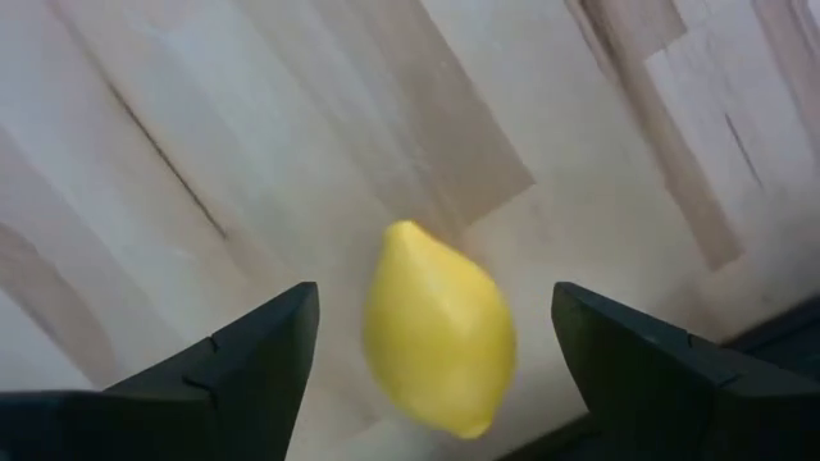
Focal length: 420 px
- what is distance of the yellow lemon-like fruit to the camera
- roughly 10.5 cm
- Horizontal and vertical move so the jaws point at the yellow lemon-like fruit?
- left by 0.2 cm, down by 0.6 cm
